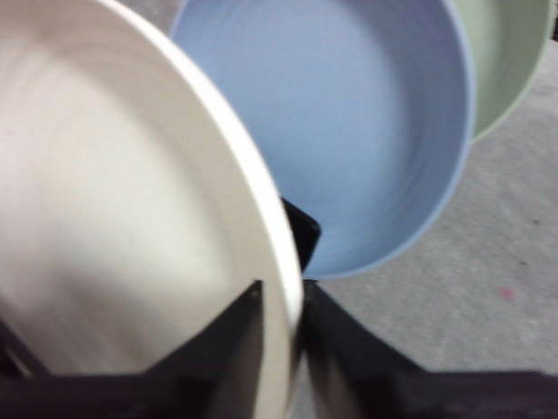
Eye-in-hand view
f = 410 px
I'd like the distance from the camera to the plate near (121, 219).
17.8 centimeters or so.
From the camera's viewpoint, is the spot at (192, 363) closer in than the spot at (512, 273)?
yes
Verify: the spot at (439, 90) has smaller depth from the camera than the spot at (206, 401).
no
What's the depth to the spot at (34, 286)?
Estimated at 20.9 centimeters.
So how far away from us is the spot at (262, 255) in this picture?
It's 13.9 centimeters away.
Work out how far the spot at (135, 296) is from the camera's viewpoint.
Maybe 18.3 centimeters.
